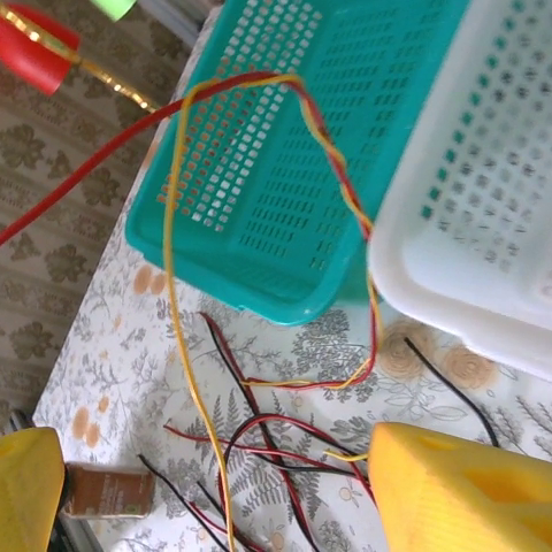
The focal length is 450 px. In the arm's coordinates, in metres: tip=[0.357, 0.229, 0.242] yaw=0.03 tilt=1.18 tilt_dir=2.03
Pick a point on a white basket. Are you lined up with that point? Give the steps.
White basket: at (472, 255)
Going straight down, the gripper lands at: (532, 504)
Error right in the image ~ 0.025 m (measured in the arm's xy plane; from this camera angle, the point appears left of the landing spot)
Error up in the image ~ 0.115 m
Image right, in the arm's axes = (cos(yaw), sin(yaw)) = (cos(0.03), sin(0.03)) = (1.000, 0.030)
Image up, in the arm's axes = (-sin(yaw), cos(yaw)) = (-0.030, 1.000)
Move = error right * image right + error up * image up = 0.025 * (1.000, 0.030) + 0.115 * (-0.030, 1.000) = (0.022, 0.116) m
Goal = tip + move = (0.357, 0.229) + (0.022, 0.116) = (0.379, 0.345) m
Length of the move = sqrt(0.022**2 + 0.116**2) = 0.118 m
Lined up (within 0.02 m)? 0.118 >= 0.02, so no
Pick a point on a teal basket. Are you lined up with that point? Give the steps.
Teal basket: at (269, 242)
Going straight down, the gripper lands at: (532, 504)
Error right in the image ~ -0.138 m
Error up in the image ~ 0.233 m
Image right, in the arm's axes = (cos(yaw), sin(yaw)) = (cos(0.03), sin(0.03)) = (1.000, 0.030)
Image up, in the arm's axes = (-sin(yaw), cos(yaw)) = (-0.030, 1.000)
Move = error right * image right + error up * image up = -0.138 * (1.000, 0.030) + 0.233 * (-0.030, 1.000) = (-0.145, 0.229) m
Goal = tip + move = (0.357, 0.229) + (-0.145, 0.229) = (0.212, 0.458) m
Length of the move = sqrt((-0.145)**2 + 0.229**2) = 0.271 m
Lined up (within 0.02 m)? 0.271 >= 0.02, so no
